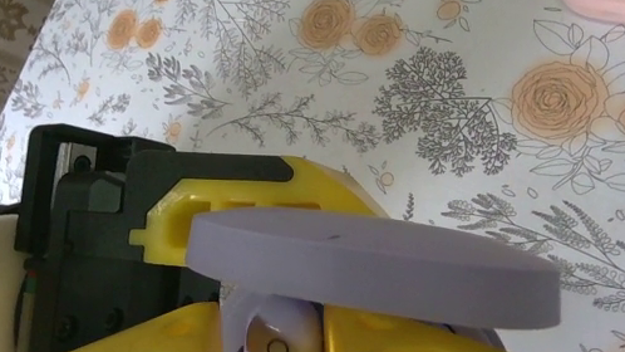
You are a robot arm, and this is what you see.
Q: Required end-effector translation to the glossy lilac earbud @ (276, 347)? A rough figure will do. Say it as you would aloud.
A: Right: one millimetre / down: three millimetres / back: three millimetres.
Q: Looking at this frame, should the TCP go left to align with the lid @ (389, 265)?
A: No.
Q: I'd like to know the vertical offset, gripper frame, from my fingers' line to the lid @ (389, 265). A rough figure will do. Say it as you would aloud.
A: Up: thirty-one millimetres.
